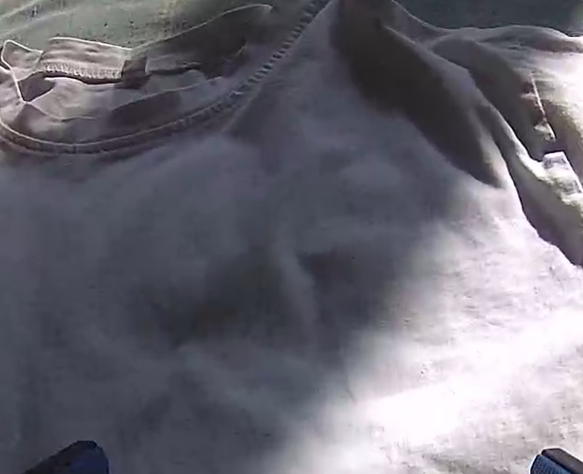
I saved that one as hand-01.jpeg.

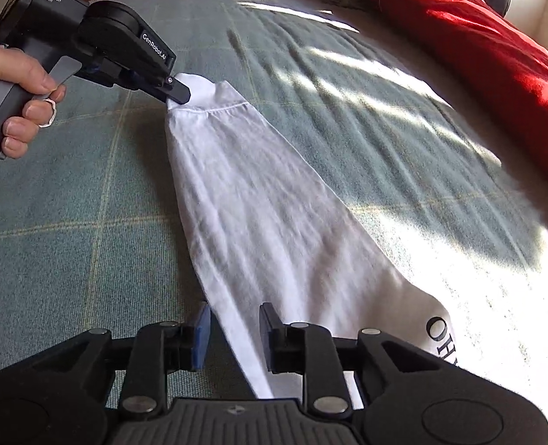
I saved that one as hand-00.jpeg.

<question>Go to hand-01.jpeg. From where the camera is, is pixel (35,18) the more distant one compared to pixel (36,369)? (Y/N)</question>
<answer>Y</answer>
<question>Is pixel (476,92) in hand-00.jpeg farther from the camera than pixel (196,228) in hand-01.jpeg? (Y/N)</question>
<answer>Y</answer>
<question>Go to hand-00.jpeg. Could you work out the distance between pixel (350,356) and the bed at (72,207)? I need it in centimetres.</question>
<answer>23.7 cm</answer>
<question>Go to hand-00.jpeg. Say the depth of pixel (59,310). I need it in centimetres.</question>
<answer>17.5 cm</answer>
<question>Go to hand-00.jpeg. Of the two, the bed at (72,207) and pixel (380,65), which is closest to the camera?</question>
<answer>the bed at (72,207)</answer>
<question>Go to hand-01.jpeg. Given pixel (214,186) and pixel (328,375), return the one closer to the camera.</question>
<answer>pixel (328,375)</answer>
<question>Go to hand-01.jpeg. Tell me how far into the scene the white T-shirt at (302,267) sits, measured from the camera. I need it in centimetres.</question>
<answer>23.1 cm</answer>
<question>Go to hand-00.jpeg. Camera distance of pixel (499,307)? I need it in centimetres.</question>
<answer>23.3 cm</answer>
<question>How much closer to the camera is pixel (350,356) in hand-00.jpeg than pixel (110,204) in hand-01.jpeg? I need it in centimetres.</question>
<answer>17.5 cm</answer>
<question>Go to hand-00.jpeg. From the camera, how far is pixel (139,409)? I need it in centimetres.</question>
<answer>5.1 cm</answer>
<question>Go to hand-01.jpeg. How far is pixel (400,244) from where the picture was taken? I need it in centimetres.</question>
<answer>22.9 cm</answer>
